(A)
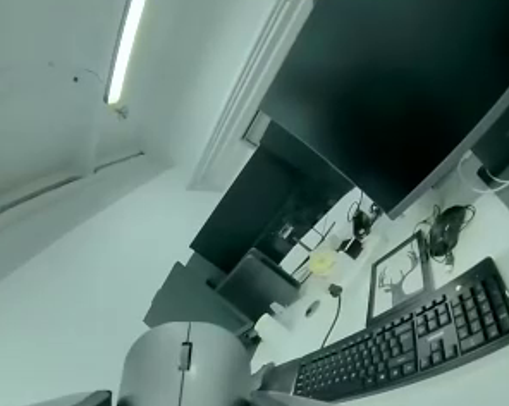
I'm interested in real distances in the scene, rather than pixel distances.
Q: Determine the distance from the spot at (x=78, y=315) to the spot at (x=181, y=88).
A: Roughly 322cm.
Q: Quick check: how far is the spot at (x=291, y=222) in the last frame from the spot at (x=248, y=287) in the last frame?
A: Roughly 33cm.
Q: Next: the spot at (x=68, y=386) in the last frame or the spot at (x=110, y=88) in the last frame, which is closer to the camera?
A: The spot at (x=68, y=386) in the last frame.
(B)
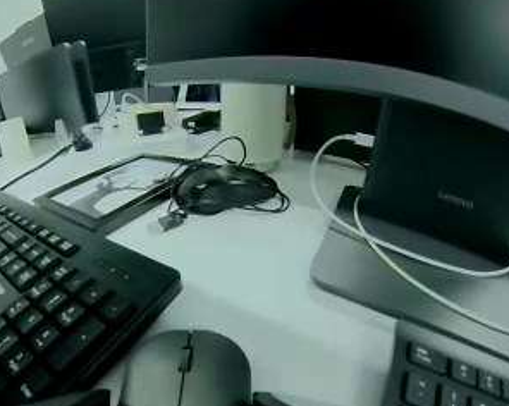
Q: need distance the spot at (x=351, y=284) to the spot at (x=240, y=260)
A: Roughly 8cm.
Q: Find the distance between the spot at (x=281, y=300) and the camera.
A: Roughly 17cm.
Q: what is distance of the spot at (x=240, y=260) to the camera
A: Roughly 20cm.
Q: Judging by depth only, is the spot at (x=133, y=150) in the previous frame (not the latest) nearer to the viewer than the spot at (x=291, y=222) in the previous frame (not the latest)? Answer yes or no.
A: No.
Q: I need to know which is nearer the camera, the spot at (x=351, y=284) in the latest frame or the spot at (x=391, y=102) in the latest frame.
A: The spot at (x=351, y=284) in the latest frame.
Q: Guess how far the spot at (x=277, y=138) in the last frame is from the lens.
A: Roughly 36cm.
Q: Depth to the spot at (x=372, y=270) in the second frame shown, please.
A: Roughly 19cm.
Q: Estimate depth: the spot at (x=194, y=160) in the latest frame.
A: Roughly 37cm.
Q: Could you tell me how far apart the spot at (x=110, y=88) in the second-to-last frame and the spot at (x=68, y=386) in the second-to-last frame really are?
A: Roughly 269cm.
